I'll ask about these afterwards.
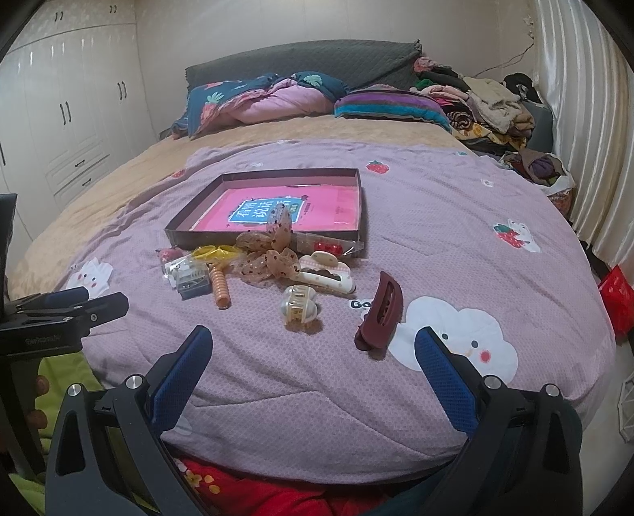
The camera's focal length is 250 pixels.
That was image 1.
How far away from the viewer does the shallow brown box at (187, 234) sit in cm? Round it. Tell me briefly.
Approximately 34 centimetres.
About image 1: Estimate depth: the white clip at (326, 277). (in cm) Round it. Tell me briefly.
28 centimetres.
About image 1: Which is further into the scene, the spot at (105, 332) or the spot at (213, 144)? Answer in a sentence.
I'd go with the spot at (213, 144).
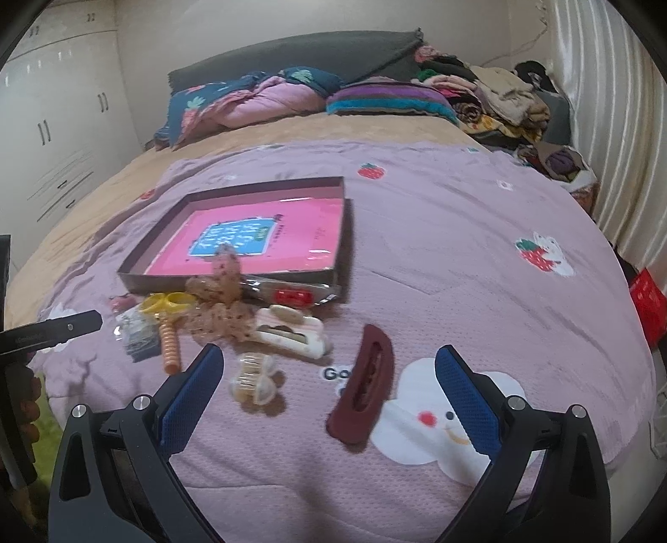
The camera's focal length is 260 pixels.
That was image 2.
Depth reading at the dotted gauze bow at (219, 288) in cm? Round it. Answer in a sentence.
It's 23 centimetres away.
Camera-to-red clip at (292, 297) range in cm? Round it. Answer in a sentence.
The red clip at (292, 297) sits about 23 centimetres away.
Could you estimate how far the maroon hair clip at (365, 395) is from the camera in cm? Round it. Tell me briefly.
About 18 centimetres from the camera.
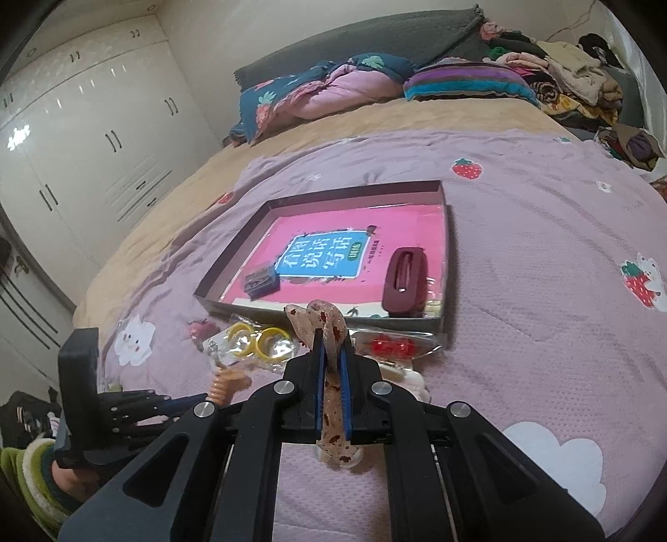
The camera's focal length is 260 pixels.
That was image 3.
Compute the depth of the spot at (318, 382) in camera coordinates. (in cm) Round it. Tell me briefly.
Close to 8 centimetres.
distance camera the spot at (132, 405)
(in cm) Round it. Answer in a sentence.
It's roughly 16 centimetres from the lens.
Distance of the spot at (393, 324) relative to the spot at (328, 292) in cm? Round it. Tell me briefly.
Somewhere around 11 centimetres.
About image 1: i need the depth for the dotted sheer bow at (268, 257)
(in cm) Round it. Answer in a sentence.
Its depth is about 28 centimetres.
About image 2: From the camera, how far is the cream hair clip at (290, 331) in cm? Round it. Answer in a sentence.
The camera is 22 centimetres from the cream hair clip at (290, 331).
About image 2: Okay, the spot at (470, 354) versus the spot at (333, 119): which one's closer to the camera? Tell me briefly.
The spot at (470, 354), by the look of it.
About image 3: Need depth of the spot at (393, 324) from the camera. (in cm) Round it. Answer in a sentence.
It's about 19 centimetres away.
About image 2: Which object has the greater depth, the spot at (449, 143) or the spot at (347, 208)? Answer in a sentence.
That's the spot at (449, 143).
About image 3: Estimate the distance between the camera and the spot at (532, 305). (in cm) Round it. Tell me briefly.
Around 18 centimetres.
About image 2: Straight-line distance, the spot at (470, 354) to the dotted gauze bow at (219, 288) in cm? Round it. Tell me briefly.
Close to 23 centimetres.
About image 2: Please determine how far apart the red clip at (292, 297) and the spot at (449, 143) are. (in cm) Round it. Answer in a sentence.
That's roughly 72 centimetres.
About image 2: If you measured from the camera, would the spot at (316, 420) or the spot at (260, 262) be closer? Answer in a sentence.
That would be the spot at (316, 420).
